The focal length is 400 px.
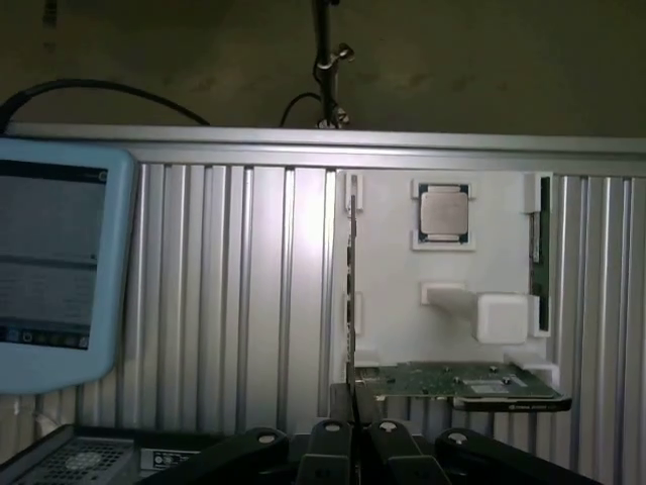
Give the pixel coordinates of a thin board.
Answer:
(351,284)

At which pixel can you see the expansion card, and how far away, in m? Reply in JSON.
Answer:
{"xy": [464, 384], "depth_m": 0.315}

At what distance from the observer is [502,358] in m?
0.365

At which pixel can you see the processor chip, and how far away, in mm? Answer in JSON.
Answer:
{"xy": [445, 211], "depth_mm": 355}

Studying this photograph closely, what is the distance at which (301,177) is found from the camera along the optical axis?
1.252 feet

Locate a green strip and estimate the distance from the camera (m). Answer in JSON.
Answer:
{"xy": [542, 252], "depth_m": 0.350}

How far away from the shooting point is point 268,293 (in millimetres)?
380

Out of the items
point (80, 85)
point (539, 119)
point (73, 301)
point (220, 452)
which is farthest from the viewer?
point (539, 119)

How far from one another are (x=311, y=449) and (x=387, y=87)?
1.291m

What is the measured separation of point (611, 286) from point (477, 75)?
106.4cm

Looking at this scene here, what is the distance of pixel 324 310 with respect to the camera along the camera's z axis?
37.9cm

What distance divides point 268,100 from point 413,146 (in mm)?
983

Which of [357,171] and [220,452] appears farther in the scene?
[357,171]

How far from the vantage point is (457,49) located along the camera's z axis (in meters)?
1.244

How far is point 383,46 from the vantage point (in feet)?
4.107

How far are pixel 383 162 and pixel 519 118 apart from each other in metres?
1.060

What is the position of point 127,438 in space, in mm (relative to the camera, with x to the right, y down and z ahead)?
(-184, 181, 372)

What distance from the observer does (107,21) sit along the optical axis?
1.290 m

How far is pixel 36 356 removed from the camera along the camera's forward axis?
35.0 centimetres

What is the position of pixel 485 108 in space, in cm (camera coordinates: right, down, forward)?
(50.7, -43.1, 122.9)

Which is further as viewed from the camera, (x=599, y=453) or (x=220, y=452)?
(x=599, y=453)

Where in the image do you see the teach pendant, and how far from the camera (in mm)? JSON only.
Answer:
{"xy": [49, 273], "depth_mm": 354}
